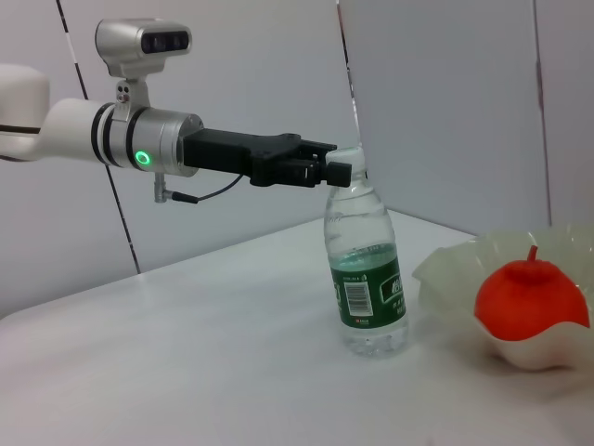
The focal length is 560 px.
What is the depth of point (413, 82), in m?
0.769
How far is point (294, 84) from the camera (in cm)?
89.5
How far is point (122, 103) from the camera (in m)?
0.488
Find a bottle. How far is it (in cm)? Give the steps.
Pixel: (359, 237)
Edge pixels: (344, 149), (380, 354)
Size in the image = sqrt((380 - 344)^2 + (354 - 149)^2) = 208 px
Actual size: about 18.2 cm
Depth = focal length * actual size / size in the image = 560 * 18.2 / 208 = 49.0 cm
